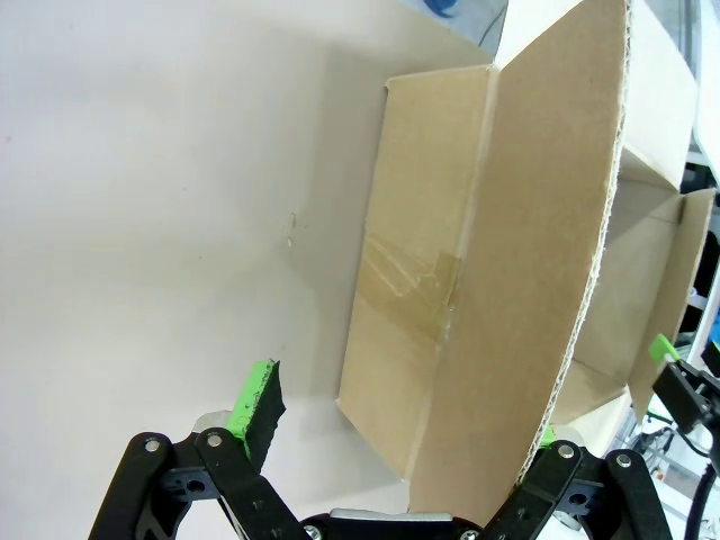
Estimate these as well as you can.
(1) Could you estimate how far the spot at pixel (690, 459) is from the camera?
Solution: 163.5cm.
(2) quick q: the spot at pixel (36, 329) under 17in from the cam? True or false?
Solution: True.
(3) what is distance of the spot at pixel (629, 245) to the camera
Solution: 41.2cm.
